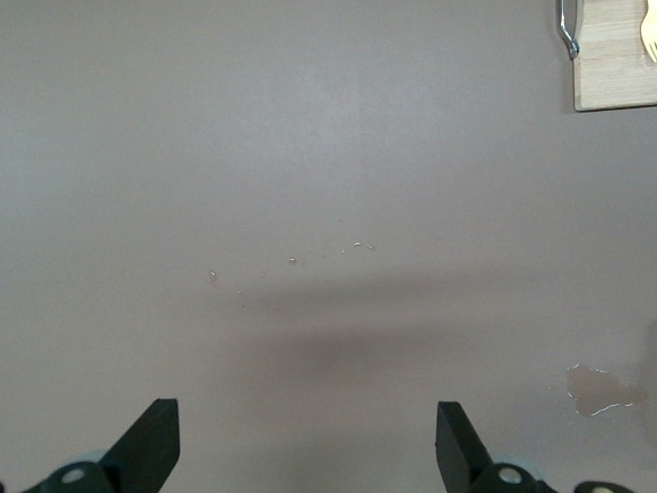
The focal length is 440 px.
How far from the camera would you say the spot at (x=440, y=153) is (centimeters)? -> 51.9 centimeters
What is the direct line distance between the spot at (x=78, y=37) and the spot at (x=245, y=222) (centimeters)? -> 29.5 centimeters
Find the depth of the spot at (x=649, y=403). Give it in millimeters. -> 549 millimeters
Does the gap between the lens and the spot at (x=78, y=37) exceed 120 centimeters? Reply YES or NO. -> NO
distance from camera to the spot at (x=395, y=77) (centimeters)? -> 50.9 centimeters
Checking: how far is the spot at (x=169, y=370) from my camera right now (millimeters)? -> 583 millimeters
